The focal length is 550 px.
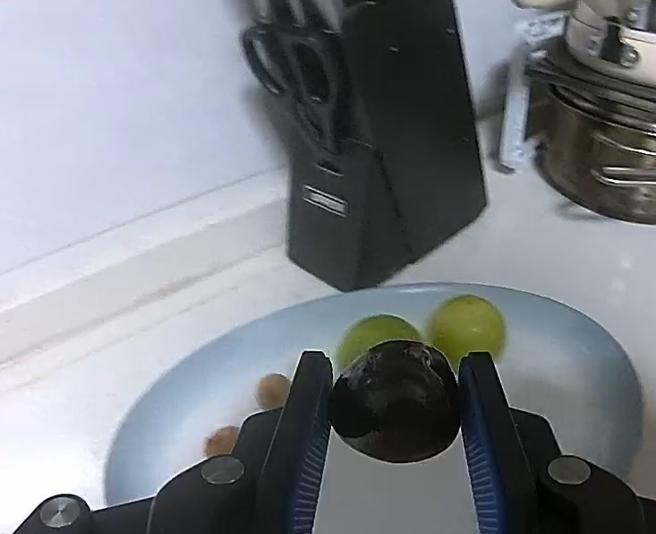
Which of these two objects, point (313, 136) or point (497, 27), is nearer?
point (313, 136)

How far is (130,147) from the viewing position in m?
0.372

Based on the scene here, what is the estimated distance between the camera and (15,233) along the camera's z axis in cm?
34.5

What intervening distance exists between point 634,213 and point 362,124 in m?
0.306

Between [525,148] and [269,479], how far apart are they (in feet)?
1.782

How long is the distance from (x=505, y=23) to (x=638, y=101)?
7.63 inches

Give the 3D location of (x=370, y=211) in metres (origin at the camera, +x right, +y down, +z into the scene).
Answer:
(0.029, -0.038, 0.374)

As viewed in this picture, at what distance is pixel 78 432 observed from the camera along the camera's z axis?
318 mm

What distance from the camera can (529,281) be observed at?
1.367 ft

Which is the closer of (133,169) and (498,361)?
(498,361)

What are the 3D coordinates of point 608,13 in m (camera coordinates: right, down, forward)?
(0.230, -0.210, 0.379)

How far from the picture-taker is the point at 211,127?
0.405m

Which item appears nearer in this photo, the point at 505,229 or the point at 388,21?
the point at 388,21

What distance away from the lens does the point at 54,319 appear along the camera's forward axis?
37.7 cm

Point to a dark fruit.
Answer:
(395, 406)

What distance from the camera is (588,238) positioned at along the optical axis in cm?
46.2

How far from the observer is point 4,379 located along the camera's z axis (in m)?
0.354

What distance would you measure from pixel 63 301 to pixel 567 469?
38.3cm
